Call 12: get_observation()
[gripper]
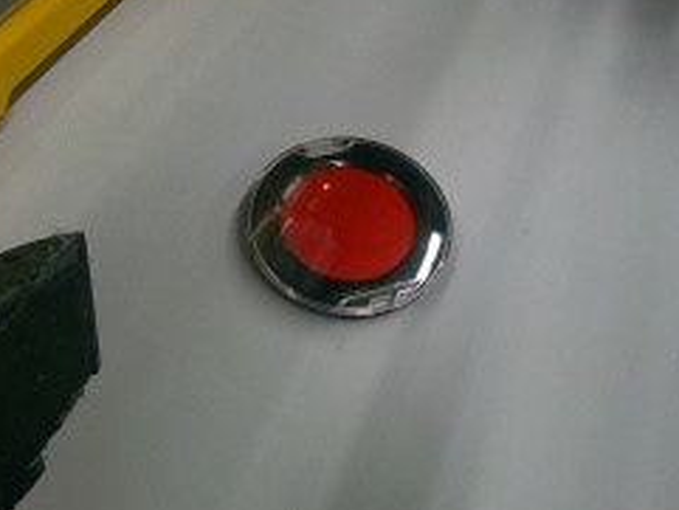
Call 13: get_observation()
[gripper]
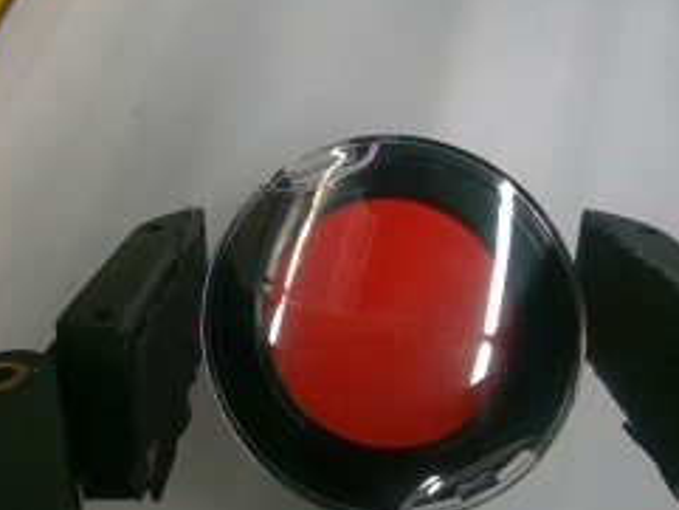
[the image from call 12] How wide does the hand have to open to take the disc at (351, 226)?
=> 6.3 centimetres wide.
